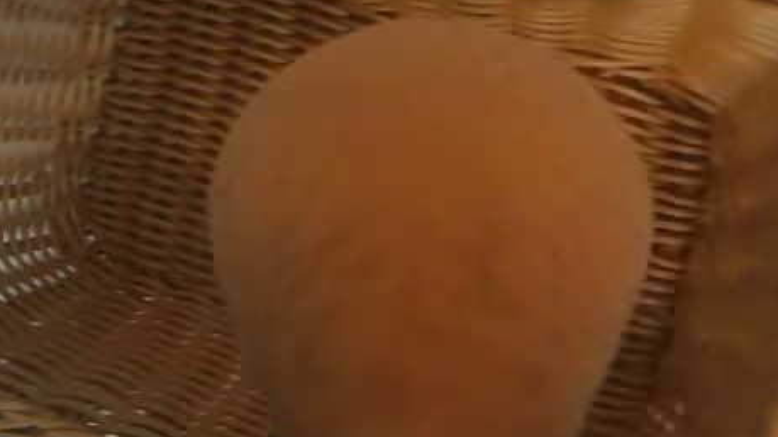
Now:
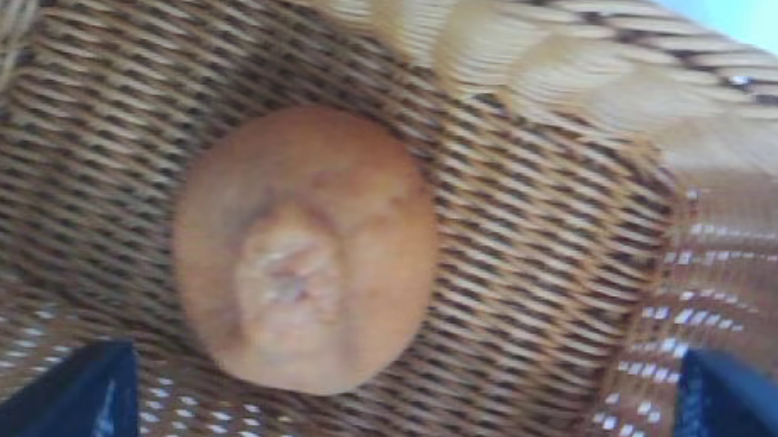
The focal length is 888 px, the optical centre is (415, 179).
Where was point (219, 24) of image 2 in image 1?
[259, 23]
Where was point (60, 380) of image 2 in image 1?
on the gripper
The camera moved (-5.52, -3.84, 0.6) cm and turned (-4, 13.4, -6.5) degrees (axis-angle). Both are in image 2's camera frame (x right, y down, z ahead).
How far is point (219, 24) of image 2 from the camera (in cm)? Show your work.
In image 1: (259, 23)
Lens distortion: small
Corrected for the turn = (259, 23) rotated by (4, -13.4, 6.5) degrees = (52, -86)
Shift in x = 52 - 219 = -167 px
Pixels from centre = 52 - 415 = -363 px
Depth = (focal length * move right - pixels from centre * move ahead) / shift = (888 * (-5.52) - (-363) * 0.6) / (-167) = (-4901.76 - (-217.8)) / (-167) = -4683.96 / (-167) = 28.0 cm
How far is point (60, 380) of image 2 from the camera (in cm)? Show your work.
In image 1: it moves with the camera, so can't triangulate
Depth by eye ≈ 10.6 cm
